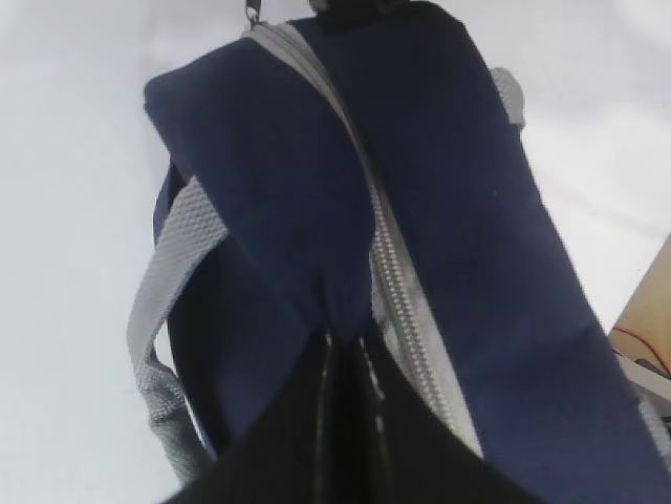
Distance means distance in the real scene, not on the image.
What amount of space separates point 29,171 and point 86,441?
0.644ft

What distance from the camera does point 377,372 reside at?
96 millimetres

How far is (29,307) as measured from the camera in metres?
0.37

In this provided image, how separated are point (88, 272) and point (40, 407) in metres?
0.10

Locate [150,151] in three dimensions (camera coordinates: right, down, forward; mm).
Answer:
(-138, -62, 387)

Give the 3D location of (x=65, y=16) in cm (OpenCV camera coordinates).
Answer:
(-20.6, -16.7, 39.8)

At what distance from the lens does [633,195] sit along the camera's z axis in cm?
41.1

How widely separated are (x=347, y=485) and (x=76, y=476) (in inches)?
13.18

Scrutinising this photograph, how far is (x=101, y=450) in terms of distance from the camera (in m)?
0.35

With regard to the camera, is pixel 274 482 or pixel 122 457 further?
pixel 122 457

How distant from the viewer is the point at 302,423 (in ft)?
0.26

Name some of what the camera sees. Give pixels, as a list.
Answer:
- zipper (404, 316)

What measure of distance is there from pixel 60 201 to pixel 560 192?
0.38m

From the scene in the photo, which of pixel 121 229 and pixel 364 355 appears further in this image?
pixel 121 229

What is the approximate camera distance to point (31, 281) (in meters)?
0.37

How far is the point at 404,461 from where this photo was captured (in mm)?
70

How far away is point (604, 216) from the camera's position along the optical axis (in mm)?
406

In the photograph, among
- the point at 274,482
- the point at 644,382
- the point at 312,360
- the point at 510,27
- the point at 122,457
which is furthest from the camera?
the point at 644,382
